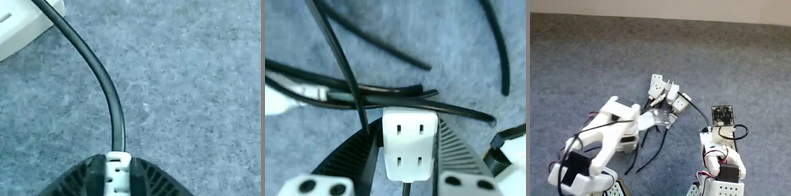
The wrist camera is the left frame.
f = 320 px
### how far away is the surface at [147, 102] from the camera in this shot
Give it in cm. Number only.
17.7

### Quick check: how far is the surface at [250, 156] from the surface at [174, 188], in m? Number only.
0.085

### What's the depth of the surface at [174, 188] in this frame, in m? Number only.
0.105

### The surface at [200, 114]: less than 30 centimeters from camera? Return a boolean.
true

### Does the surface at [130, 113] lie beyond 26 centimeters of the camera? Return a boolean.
false

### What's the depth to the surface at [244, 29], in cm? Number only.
19.9

